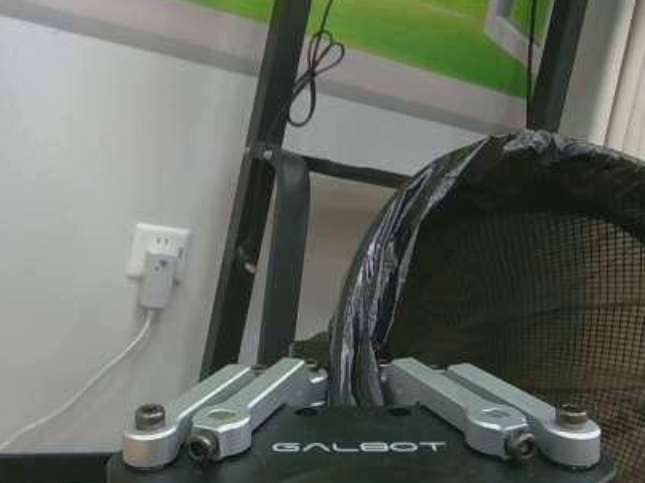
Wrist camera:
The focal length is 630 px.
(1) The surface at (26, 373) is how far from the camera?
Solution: about 0.932 m
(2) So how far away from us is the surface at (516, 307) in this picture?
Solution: about 0.290 m
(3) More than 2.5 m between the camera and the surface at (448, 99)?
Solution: nope
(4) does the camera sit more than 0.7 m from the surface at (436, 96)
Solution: yep
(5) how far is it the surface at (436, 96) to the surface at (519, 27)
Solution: about 0.226 m
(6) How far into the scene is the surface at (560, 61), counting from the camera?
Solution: about 1.093 m
